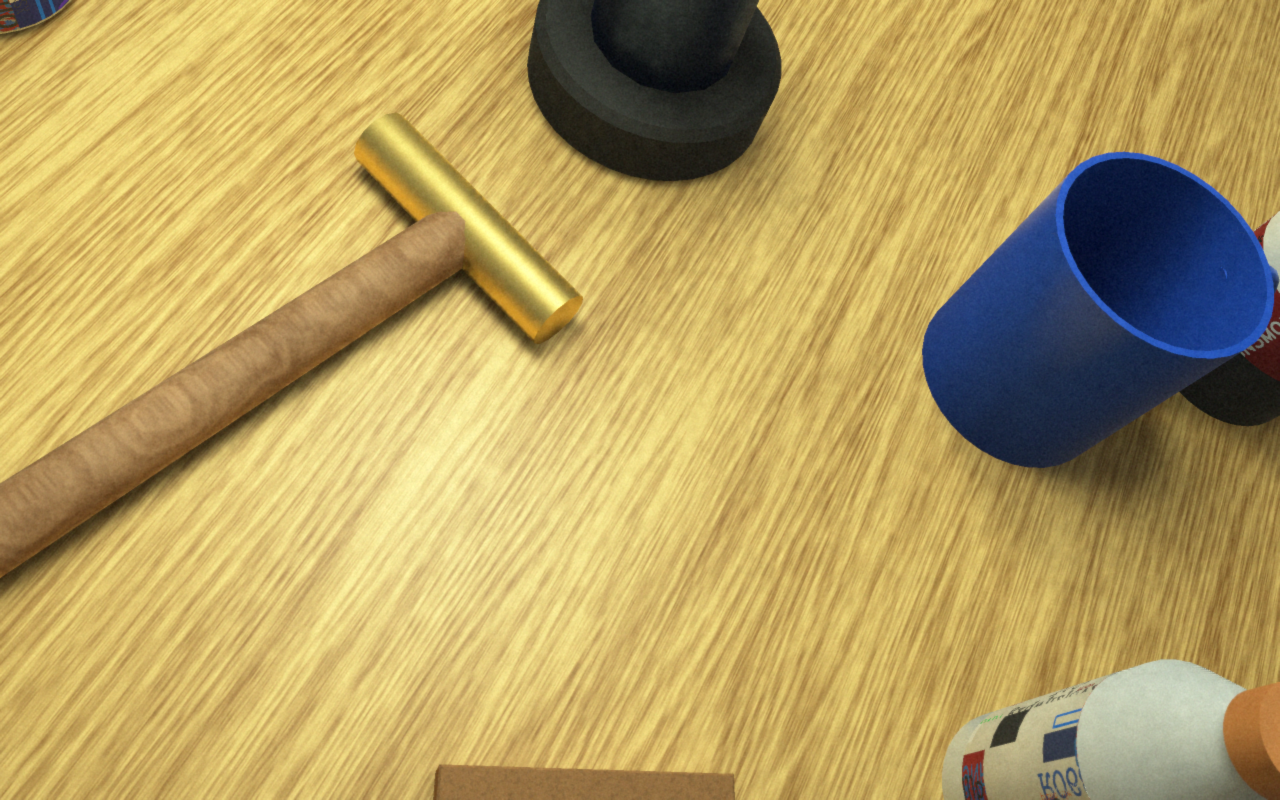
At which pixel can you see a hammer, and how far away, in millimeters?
(295, 339), 379 millimeters

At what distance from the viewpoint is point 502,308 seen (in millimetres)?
421

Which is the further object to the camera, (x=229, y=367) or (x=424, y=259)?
(x=424, y=259)

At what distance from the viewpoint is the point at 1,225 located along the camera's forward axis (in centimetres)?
39.7

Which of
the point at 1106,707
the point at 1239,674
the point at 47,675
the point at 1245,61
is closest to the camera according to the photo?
the point at 1106,707

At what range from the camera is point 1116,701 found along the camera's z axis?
30.9 centimetres

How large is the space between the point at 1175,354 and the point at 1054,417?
6.1cm

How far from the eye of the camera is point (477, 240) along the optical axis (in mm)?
415

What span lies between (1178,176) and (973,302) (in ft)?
0.295

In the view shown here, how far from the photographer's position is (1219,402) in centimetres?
48.8

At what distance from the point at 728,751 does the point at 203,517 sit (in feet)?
0.668

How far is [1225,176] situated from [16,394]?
0.590 metres

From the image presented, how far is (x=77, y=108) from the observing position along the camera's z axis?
0.426m

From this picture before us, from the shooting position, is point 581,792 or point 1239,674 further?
point 1239,674

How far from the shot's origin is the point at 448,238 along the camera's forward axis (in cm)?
41.2

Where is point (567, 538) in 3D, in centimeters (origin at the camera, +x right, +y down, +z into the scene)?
(-2.7, 5.2, 39.6)

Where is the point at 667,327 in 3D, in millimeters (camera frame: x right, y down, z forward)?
(12, -31, 447)

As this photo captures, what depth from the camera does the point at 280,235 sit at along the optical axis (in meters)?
0.423
